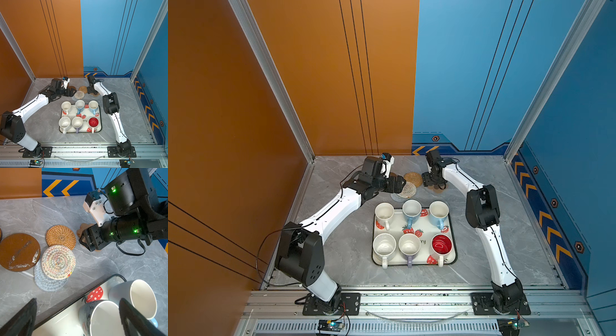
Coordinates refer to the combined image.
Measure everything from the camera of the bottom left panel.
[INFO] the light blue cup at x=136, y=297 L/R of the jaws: right
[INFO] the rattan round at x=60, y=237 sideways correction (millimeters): left 59
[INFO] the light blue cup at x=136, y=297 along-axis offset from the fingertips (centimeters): 12.6
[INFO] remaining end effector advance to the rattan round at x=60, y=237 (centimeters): 26.1
